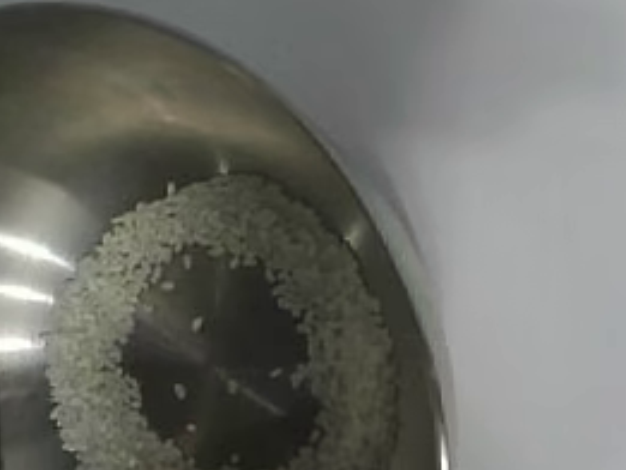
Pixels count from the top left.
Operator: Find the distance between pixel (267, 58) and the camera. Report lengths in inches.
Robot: It's about 14.8 in away.
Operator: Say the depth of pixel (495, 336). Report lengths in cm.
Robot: The depth is 35.1 cm.
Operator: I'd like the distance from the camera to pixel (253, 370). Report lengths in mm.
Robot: Estimated at 371 mm.
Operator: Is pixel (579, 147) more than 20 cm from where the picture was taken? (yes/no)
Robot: Yes.
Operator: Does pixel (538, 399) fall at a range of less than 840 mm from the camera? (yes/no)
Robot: Yes.
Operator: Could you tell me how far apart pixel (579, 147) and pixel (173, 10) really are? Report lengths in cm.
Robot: About 13.6 cm, straight-line.
